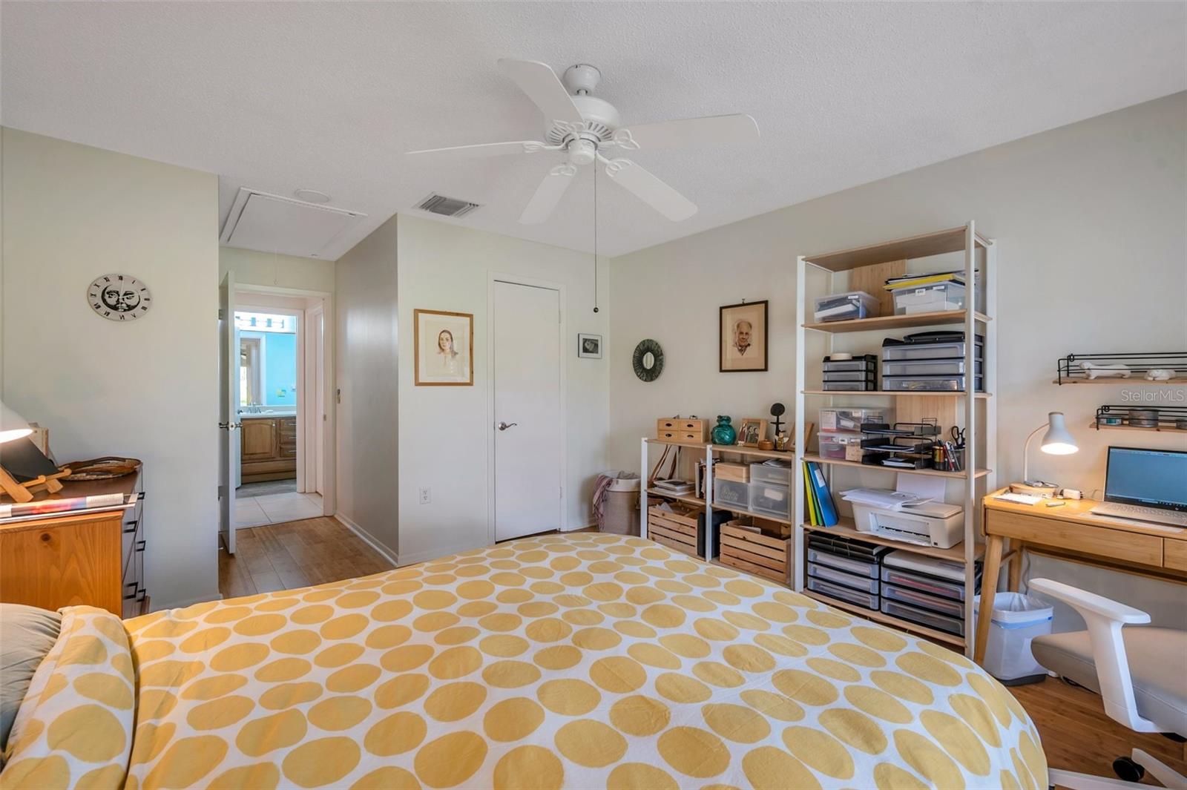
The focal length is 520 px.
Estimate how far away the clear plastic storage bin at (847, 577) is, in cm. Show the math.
Opposite edges: (807, 569), (879, 588)
Real span ≈ 39.4 cm
Apparent span = sqrt((879 - 807)^2 + (588 - 569)^2) = 74 px
Depth = focal length * real span / apparent span = 520 * 39.4 / 74 = 276.9 cm
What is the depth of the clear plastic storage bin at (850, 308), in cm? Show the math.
Opposite edges: (813, 310), (879, 303)
Real span ≈ 35.0 cm
Apparent span = sqrt((879 - 813)^2 + (310 - 303)^2) = 66 px
Depth = focal length * real span / apparent span = 520 * 35.0 / 66 = 275.8 cm
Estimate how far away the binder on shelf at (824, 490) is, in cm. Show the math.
Opposite edges: (810, 462), (833, 526)
Real span ≈ 38.2 cm
Apparent span = sqrt((833 - 810)^2 + (526 - 462)^2) = 68 px
Depth = focal length * real span / apparent span = 520 * 38.2 / 68 = 292.1 cm
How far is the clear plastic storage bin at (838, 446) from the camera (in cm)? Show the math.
Opposite edges: (818, 447), (862, 449)
Real span ≈ 24.0 cm
Apparent span = sqrt((862 - 818)^2 + (449 - 447)^2) = 44 px
Depth = focal length * real span / apparent span = 520 * 24.0 / 44 = 283.6 cm
